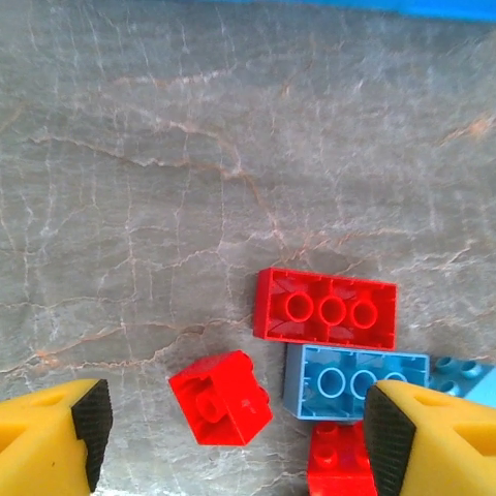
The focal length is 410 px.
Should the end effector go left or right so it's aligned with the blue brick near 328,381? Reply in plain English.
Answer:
To reach the blue brick near 328,381, the hand has to go right.
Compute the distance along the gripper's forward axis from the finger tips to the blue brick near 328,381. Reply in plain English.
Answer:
To be level with the blue brick near 328,381, the gripper must still advance 0.070m.
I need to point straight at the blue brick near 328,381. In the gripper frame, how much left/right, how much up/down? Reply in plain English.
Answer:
Aligning the claw with the blue brick near 328,381 in the gripper's own frame takes 0.041m right and 0.061m down.
